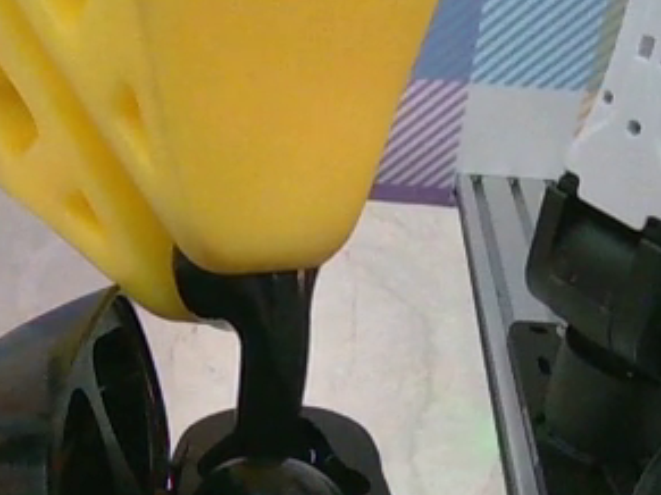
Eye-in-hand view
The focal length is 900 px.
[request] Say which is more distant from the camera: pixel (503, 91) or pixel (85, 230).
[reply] Pixel (503, 91)
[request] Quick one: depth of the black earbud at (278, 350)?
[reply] 0.083 metres
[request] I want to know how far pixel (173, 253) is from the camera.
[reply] 0.083 metres
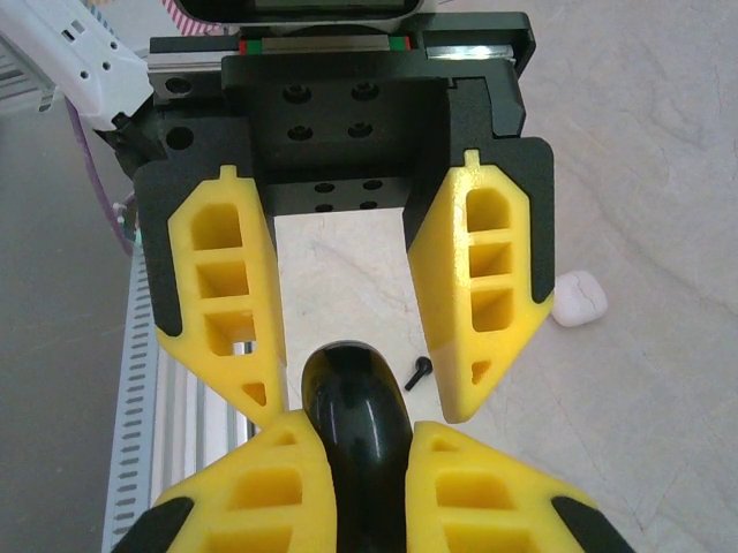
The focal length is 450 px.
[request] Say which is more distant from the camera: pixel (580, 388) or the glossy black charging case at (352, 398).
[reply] Pixel (580, 388)
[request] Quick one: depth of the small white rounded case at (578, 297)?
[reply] 0.372 metres
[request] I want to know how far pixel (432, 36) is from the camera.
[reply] 0.111 metres
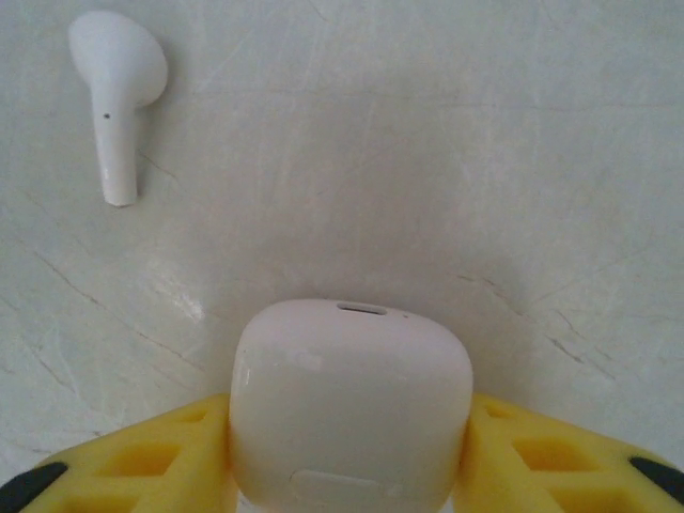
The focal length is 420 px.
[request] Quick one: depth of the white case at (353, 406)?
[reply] 0.071 metres
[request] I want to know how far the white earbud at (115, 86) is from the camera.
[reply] 0.075 metres
